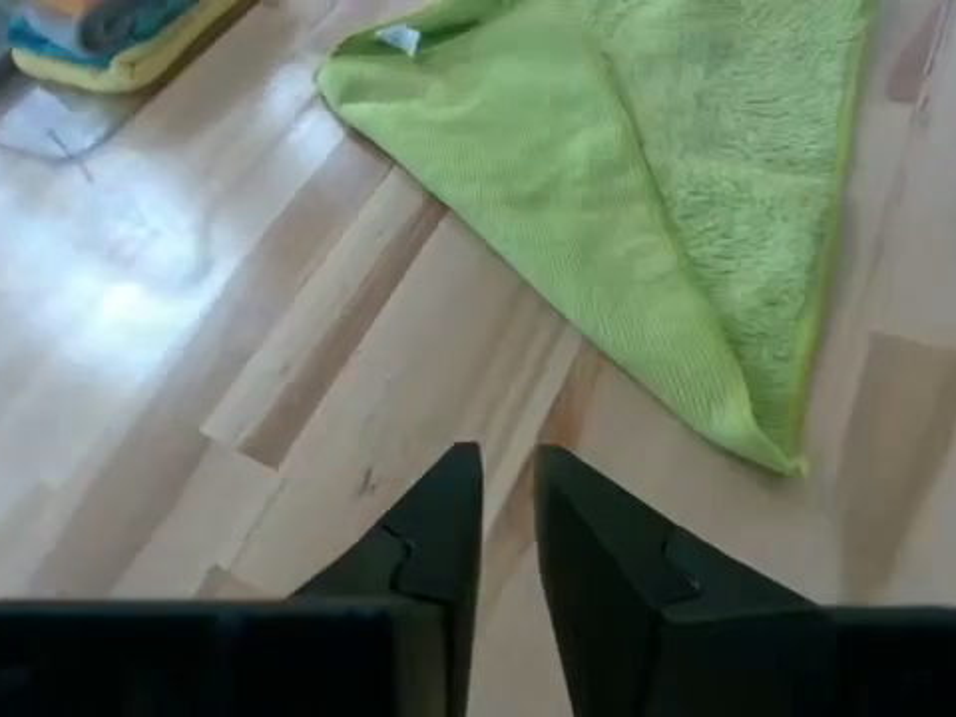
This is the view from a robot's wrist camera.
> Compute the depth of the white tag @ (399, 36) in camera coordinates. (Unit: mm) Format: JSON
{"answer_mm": 392}
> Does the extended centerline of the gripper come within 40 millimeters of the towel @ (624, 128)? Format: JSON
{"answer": false}
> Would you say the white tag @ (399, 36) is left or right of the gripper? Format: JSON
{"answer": "left"}
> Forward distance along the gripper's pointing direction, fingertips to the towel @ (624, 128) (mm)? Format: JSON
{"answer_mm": 245}
